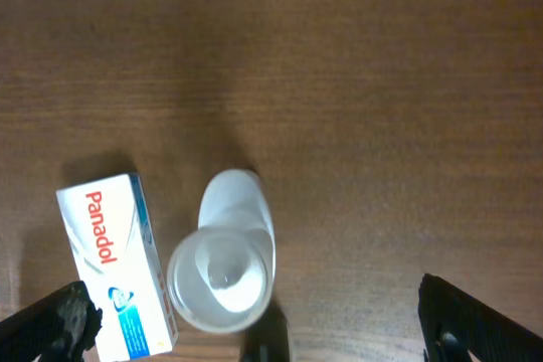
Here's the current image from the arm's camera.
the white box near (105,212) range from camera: 21.1 cm
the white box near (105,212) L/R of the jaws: left
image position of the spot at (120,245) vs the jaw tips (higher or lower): higher
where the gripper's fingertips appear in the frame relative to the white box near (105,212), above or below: below
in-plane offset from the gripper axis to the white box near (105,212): 8.9 cm left, then 3.6 cm down
